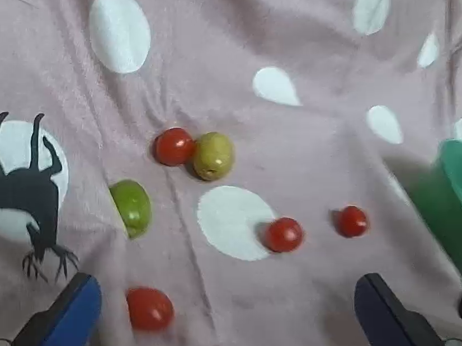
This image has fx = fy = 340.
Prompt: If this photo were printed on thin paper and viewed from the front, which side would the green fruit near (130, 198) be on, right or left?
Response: left

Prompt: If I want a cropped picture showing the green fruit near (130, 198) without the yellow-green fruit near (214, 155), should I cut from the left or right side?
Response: right

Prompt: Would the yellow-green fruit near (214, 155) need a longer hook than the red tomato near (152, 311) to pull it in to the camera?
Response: yes

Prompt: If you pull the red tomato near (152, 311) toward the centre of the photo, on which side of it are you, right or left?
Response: right

